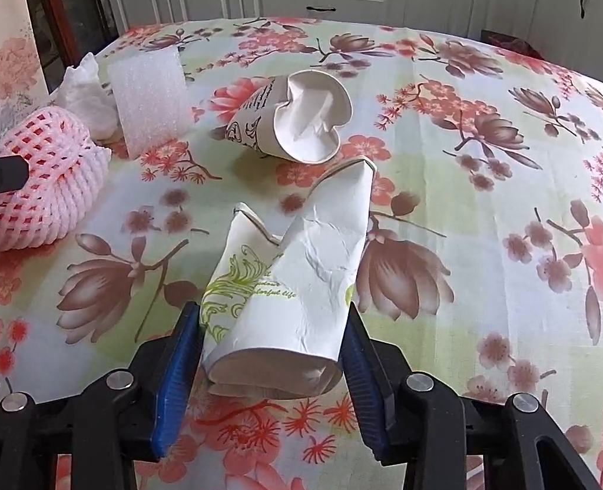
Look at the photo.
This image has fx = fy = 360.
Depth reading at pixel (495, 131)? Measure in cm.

24 cm from the camera.

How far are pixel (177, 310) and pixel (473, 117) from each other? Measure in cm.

Straight line: 25 cm.

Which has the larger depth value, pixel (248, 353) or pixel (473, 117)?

pixel (473, 117)

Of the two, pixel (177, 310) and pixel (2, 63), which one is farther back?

I think pixel (2, 63).

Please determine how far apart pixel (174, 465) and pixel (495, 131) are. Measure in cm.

Roughly 29 cm.

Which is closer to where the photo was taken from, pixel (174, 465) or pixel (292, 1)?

Pixel (174, 465) sits closer.

